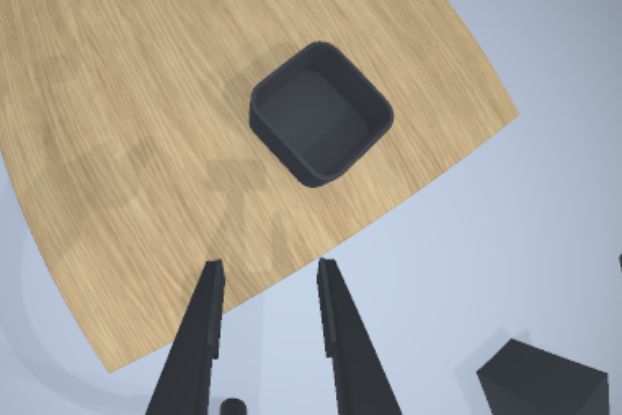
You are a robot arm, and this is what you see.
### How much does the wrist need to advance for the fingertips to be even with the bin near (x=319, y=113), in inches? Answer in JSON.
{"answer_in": 12.7}

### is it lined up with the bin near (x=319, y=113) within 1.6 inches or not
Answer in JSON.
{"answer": false}

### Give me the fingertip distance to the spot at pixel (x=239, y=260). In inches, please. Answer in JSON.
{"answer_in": 11.2}

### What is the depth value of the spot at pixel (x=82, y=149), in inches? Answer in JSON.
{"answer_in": 16.3}

